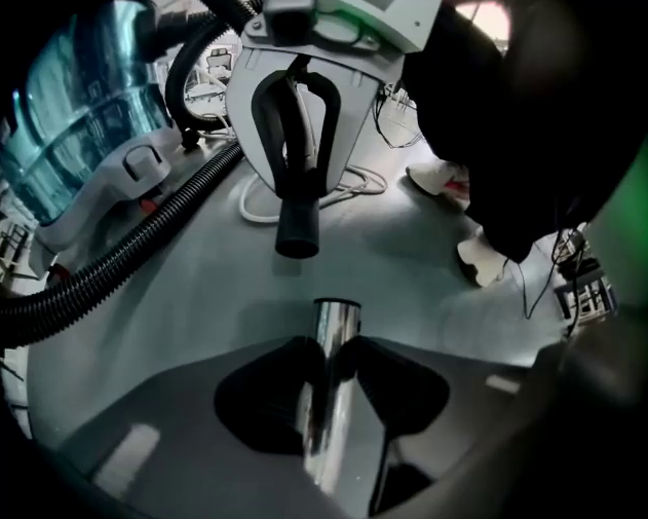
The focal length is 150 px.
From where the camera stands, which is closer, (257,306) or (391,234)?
(257,306)

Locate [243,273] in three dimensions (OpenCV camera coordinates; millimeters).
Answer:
(-86, 15, 156)

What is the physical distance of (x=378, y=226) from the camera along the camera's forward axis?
0.232m

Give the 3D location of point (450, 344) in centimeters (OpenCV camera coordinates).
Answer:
(16.7, 11.3, 15.5)

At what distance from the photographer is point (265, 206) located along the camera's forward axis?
21.0 cm

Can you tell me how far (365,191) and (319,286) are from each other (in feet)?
0.669

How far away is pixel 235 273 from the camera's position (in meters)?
0.154

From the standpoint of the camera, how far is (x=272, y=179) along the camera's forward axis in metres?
0.109

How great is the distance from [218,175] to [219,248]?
137 millimetres

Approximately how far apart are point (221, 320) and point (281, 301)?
0.206 feet

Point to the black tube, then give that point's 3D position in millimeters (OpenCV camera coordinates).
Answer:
(298, 219), at (-18, -27, 103)

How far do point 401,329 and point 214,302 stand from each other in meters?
0.203

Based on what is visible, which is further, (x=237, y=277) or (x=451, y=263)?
(x=451, y=263)

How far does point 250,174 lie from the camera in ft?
0.780

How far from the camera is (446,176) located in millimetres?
290

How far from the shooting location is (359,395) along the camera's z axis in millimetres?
123

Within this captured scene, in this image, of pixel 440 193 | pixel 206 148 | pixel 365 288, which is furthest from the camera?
pixel 440 193

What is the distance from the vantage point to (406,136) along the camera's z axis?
62.9cm
